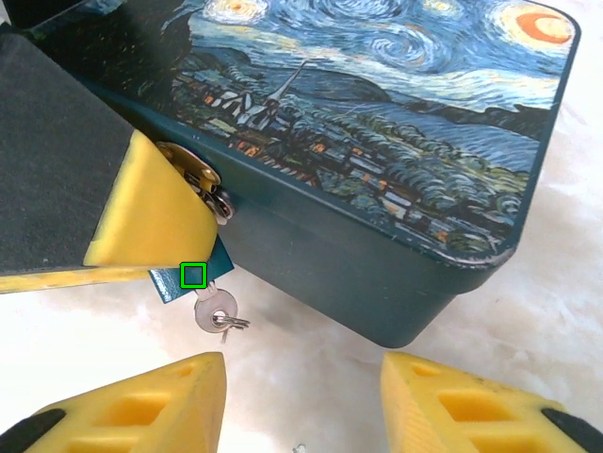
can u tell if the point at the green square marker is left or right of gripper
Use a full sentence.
In this image, the point at the green square marker sits on the gripper's left.
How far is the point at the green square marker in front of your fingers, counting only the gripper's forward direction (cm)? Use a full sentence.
In the pointing direction, the distance still to close between the jaws and the point at the green square marker is 2.7 centimeters.
